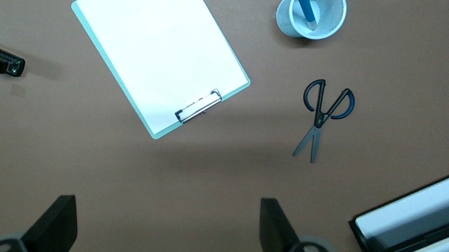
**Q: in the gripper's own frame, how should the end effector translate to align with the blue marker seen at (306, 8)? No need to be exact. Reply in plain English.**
Translate 20 cm right and 15 cm up.

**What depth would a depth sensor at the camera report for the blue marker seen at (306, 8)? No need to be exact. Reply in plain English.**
51 cm, roughly.

